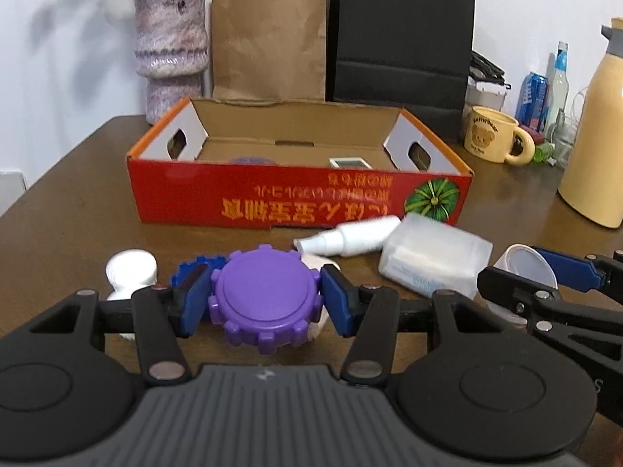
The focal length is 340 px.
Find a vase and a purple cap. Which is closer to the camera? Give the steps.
Vase: pixel (172, 40), depth ≈ 49.6 cm
Purple cap: pixel (265, 300), depth ≈ 13.6 cm
Comparison: 13.6 < 49.6
Closer to the camera: purple cap
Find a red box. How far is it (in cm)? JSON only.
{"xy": [184, 175], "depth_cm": 29.4}
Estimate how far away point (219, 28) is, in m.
0.566
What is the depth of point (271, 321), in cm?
12.9
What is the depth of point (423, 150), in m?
0.394
